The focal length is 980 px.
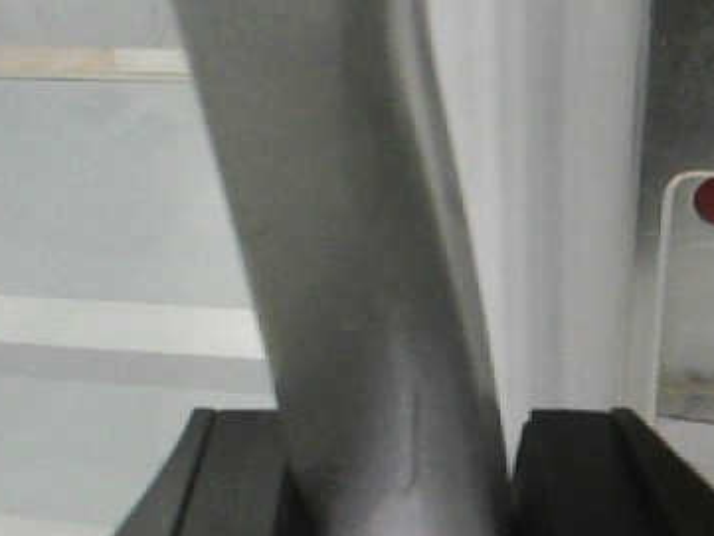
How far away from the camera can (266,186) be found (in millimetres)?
75

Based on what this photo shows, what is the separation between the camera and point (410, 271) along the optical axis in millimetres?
80

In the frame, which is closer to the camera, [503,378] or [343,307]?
[343,307]

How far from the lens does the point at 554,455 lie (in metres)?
0.10

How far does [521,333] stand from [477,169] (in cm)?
3.9

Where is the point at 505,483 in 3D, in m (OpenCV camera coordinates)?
(0.015, 0.021, 0.097)

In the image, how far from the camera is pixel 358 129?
72 mm

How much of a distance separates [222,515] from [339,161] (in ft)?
0.11

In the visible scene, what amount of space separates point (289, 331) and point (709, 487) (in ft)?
0.13

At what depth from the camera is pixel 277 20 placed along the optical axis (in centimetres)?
6.7

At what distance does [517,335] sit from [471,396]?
0.14 m

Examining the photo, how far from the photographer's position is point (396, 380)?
0.281ft

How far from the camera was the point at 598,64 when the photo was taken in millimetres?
194

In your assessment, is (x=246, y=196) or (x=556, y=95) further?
(x=556, y=95)

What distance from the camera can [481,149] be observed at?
219 millimetres

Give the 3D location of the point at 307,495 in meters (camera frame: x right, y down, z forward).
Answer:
(-0.005, 0.022, 0.096)

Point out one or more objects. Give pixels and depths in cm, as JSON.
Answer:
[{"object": "grey handle", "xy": [378, 372], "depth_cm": 8.5}]

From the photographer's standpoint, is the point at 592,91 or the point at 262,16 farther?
the point at 592,91
